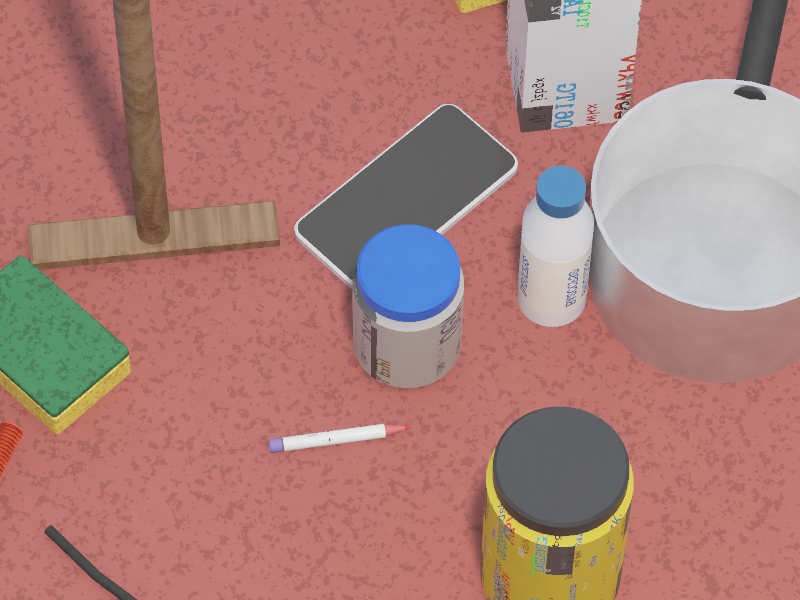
What's the depth of the phone at (x=408, y=188) in this frame (feet)? Return JSON.
=> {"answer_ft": 7.6}
what is distance of the pen at (x=333, y=437) to the camera
(Unit: feet) Return JSON.
=> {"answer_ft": 7.3}
please estimate depth for the sponge at (x=53, y=348)
(Unit: feet) Return JSON.
=> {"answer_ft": 7.3}
What's the distance from my viewpoint to point (x=653, y=100) (feet)? Return JSON.
=> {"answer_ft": 7.4}
Report the depth value at the bottle at (x=555, y=249). (Unit: feet) Return JSON.
=> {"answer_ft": 7.2}
How far from the camera would you say point (x=303, y=444) is (feet)? Return JSON.
=> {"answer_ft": 7.3}
i need the depth for point (x=533, y=541)
(Unit: feet) Return JSON.
=> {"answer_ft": 6.7}
